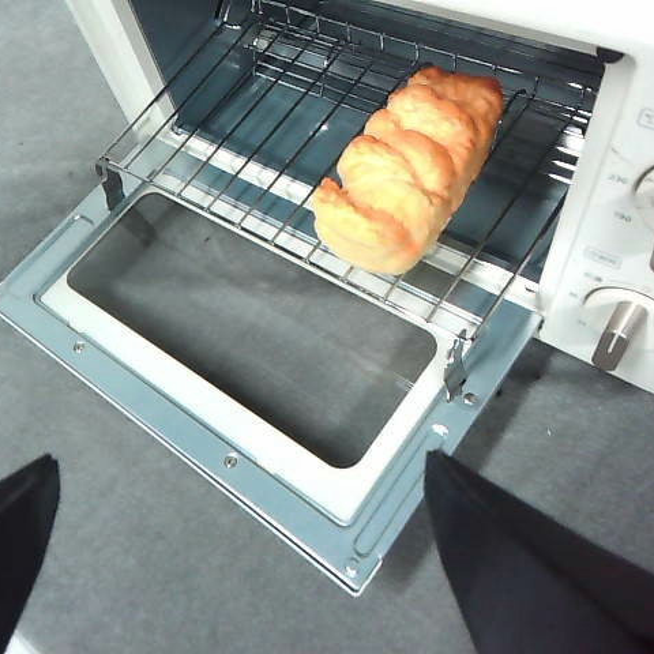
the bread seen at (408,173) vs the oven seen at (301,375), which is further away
The oven sits farther back.

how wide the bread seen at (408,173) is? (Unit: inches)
Probably around 2.2 inches.

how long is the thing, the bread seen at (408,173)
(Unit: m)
It comes to about 0.105 meters.

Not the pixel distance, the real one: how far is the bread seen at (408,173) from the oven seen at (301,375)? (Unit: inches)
The distance is about 5.8 inches.

